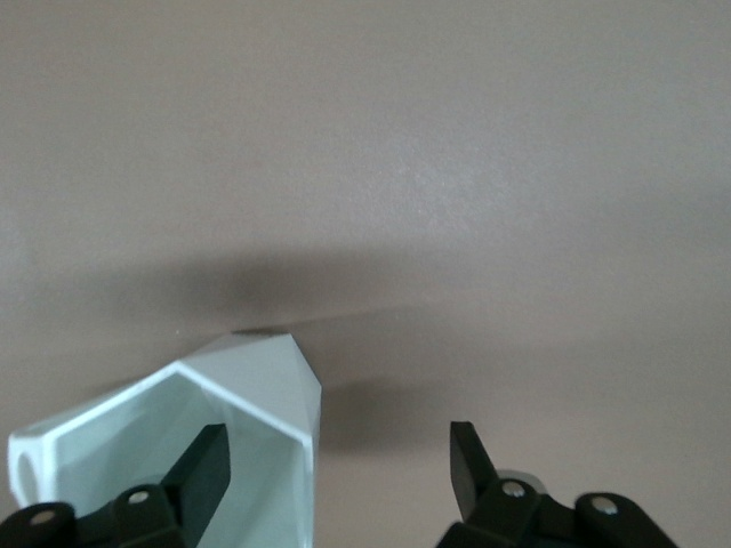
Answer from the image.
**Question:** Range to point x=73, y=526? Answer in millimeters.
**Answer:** ~102 millimeters

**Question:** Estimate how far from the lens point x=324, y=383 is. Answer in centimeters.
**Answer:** ~21.8 centimeters

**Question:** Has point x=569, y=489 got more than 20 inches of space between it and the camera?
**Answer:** No

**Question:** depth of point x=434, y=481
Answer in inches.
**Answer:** ~8.8 inches

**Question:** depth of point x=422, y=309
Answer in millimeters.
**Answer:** ~214 millimeters

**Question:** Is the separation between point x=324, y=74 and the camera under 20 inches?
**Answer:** Yes

